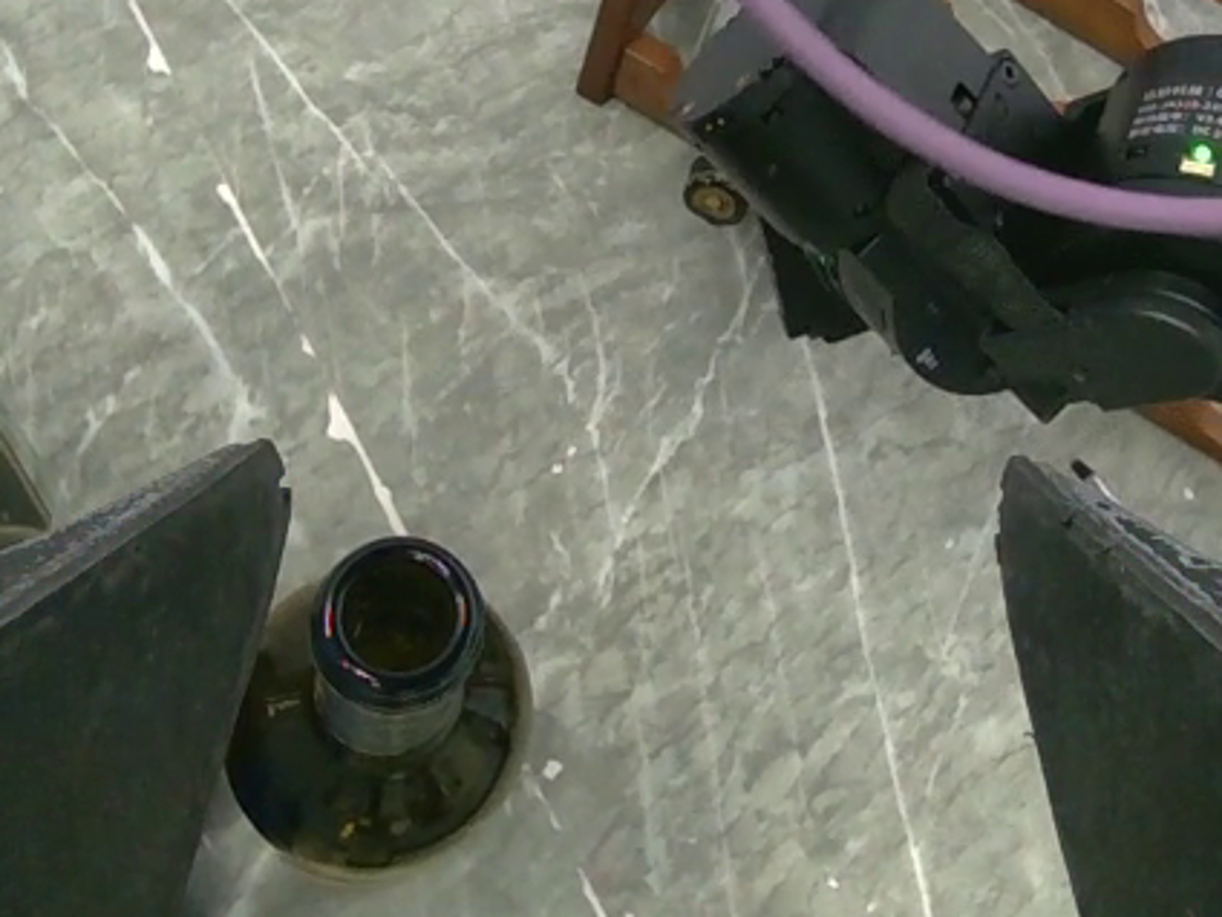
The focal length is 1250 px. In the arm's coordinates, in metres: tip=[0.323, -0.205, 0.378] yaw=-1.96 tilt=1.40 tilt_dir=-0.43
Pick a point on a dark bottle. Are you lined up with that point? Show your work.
Dark bottle: at (387, 690)
Going straight down, the gripper lands at: (481, 740)
Gap right in the picture ≈ -0.024 m
Gap up in the picture ≈ -0.010 m, after correcting for the viewing angle (in raw pixels, the point is above the landing spot)
Picture right, in the arm's axes = (cos(yaw), sin(yaw)) = (cos(-1.96), sin(-1.96)) = (-0.379, -0.925)
Picture up, in the arm's axes = (-sin(yaw), cos(yaw)) = (0.925, -0.379)
Move = gap right * picture right + gap up * picture up = -0.024 * (-0.379, -0.925) + (-0.010) * (0.925, -0.379) = (0.000, 0.026) m
New position = tip + move = (0.323, -0.205) + (0.000, 0.026) = (0.323, -0.179) m
Distance to move = sqrt(0.000^2 + 0.026^2) = 0.026 m
Lined up (within 0.02 m)? 0.026 >= 0.02, so no
